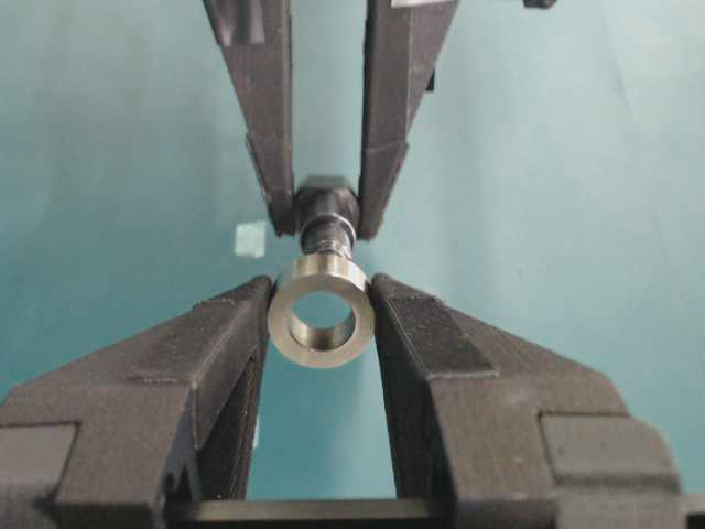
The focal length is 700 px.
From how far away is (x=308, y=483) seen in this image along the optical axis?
231 mm

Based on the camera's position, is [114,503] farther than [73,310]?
No

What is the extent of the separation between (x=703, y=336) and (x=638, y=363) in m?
0.032

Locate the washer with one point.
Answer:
(320, 313)

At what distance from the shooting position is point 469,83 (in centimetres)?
31.4

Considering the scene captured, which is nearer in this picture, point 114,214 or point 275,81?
point 275,81

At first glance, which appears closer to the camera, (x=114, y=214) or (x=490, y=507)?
(x=490, y=507)

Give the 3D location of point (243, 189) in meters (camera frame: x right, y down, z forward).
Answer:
(-0.037, -0.028, 0.272)

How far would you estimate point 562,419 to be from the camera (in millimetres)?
74

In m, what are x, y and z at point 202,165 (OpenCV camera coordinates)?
(-0.054, -0.037, 0.274)

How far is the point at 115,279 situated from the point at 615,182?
20.5cm

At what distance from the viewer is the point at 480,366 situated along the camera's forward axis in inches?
3.40

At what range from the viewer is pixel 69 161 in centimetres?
26.8

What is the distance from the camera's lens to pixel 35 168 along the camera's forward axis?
0.266 meters

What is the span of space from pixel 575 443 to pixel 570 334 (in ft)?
0.650

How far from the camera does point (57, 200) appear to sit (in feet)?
0.853

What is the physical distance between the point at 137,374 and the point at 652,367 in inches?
8.77

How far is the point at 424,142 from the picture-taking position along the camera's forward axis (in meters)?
0.293
